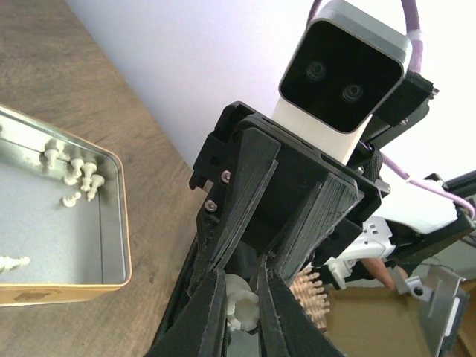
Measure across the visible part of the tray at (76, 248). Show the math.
Real span ~ 19.4 cm
Edges: (65, 132), (65, 301)
Span in the image = 301 - 132 = 169 px
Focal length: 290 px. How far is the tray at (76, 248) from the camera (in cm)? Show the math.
Depth = focal length * real span / span in the image = 290 * 19.4 / 169 = 33.3 cm
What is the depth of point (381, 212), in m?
0.35
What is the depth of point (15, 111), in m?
0.30
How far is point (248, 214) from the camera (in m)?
0.12
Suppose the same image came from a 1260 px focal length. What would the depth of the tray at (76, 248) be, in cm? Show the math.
Depth = focal length * real span / span in the image = 1260 * 19.4 / 169 = 144.6 cm
